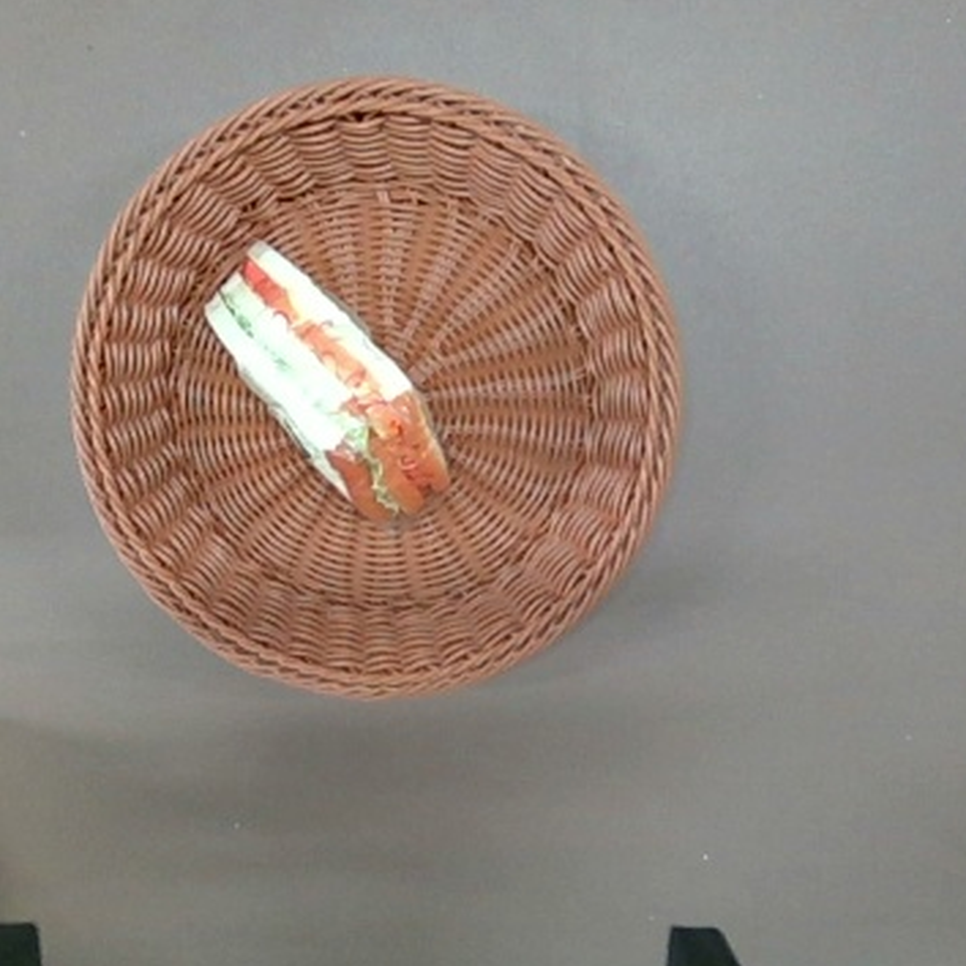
How wide does the basket at column 429, row 208 measure?
a. 170 millimetres b. 289 millimetres c. 100 millimetres d. 491 millimetres
b
What distance separates the basket at column 429, row 208 from the camera?
a. 1297 millimetres b. 825 millimetres c. 525 millimetres
c
